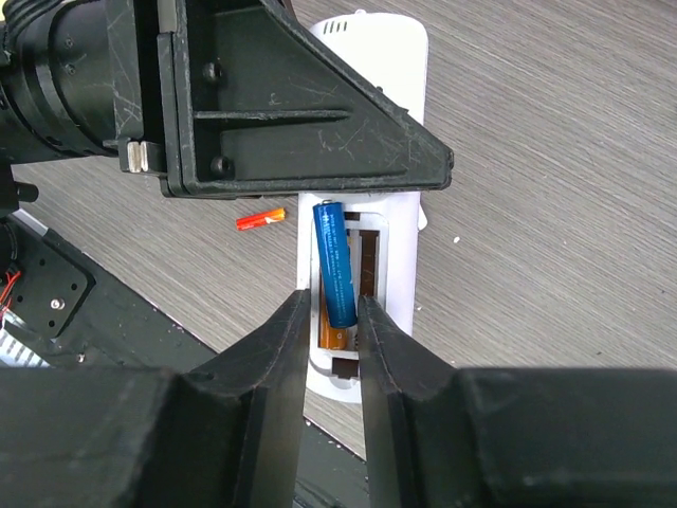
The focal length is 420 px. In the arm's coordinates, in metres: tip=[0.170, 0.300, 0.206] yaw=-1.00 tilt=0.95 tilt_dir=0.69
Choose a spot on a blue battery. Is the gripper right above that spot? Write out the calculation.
Blue battery: pixel (330, 221)
Going straight down, the gripper lands at: (332, 303)
Offset right in the image ≈ 0.002 m
Offset up in the image ≈ 0.029 m
Image right, in the arm's axes = (cos(yaw), sin(yaw)) = (cos(-1.00), sin(-1.00)) = (0.540, -0.841)
Image up, in the arm's axes = (-sin(yaw), cos(yaw)) = (0.841, 0.540)
Move = offset right × image right + offset up × image up = 0.002 × (0.540, -0.841) + 0.029 × (0.841, 0.540) = (0.025, 0.014) m
Goal = tip + move = (0.170, 0.300) + (0.025, 0.014) = (0.195, 0.314) m
Distance to move = √(0.025² + 0.014²) = 0.029 m
Lined up (within 0.02 m)? 0.029 ≥ 0.02, so no
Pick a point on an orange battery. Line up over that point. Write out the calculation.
Orange battery: pixel (273, 216)
Going straight down, the gripper lands at: (332, 303)
Offset right in the image ≈ -0.083 m
Offset up in the image ≈ 0.062 m
Image right, in the arm's axes = (cos(yaw), sin(yaw)) = (cos(-1.00), sin(-1.00)) = (0.540, -0.841)
Image up, in the arm's axes = (-sin(yaw), cos(yaw)) = (0.841, 0.540)
Move = offset right × image right + offset up × image up = -0.083 × (0.540, -0.841) + 0.062 × (0.841, 0.540) = (0.007, 0.103) m
Goal = tip + move = (0.170, 0.300) + (0.007, 0.103) = (0.177, 0.403) m
Distance to move = √(0.007² + 0.103²) = 0.103 m
Lined up to begin with (within 0.02 m)? 0.103 ≥ 0.02, so no
